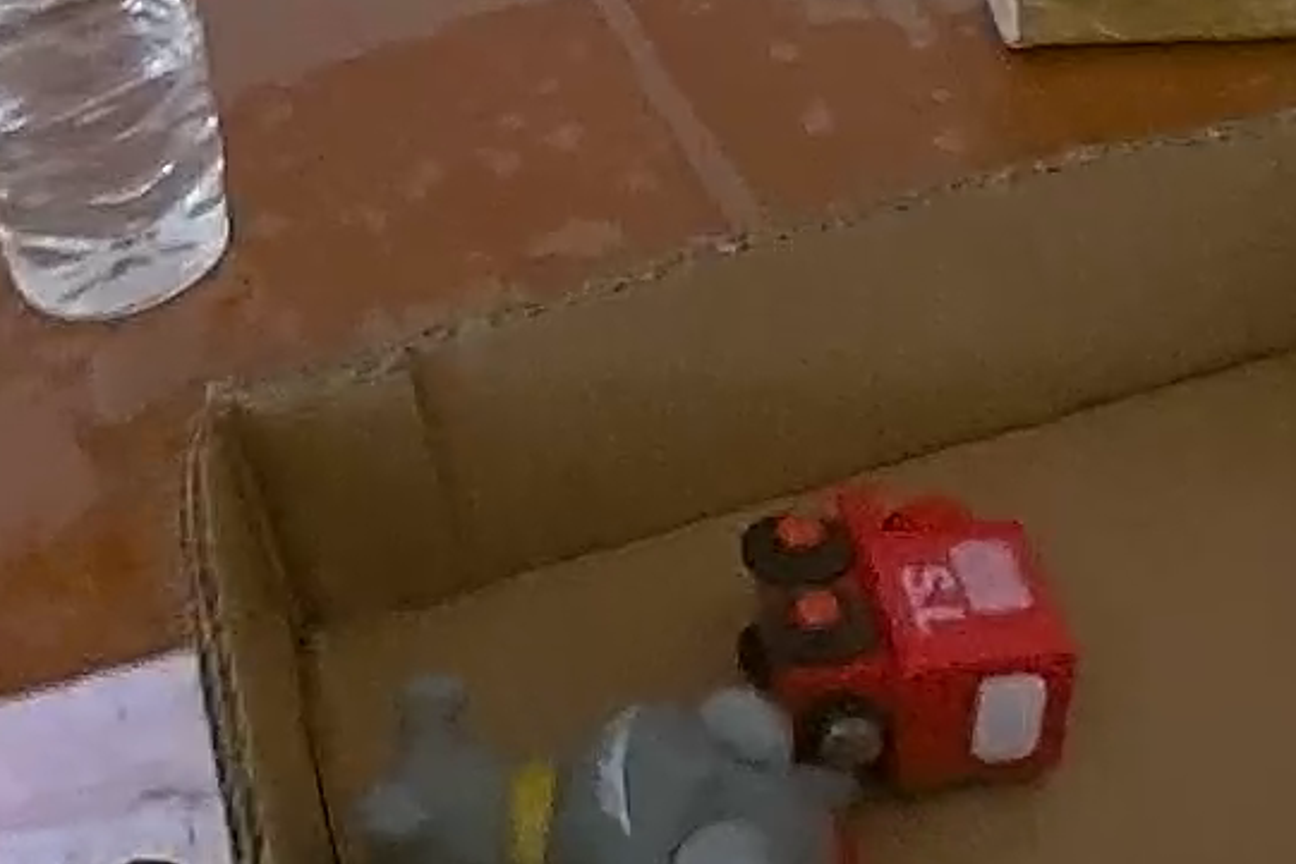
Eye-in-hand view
<question>When handing tools across in bottom-to-top image order, which of the grey plush toy or the red toy car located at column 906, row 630 passes over first?</question>
<answer>the grey plush toy</answer>
<question>A guess about which side of the grey plush toy the red toy car is on turned out correct. Which side was guessed, right or left?</question>
<answer>right</answer>
<question>If you nudge a selection box from the grey plush toy to the red toy car on this image using arrow keys, do you press left or right?</question>
<answer>right</answer>
<question>If the photo is cropped starting at the upper edge, would the grey plush toy be removed before the red toy car?</question>
<answer>no</answer>
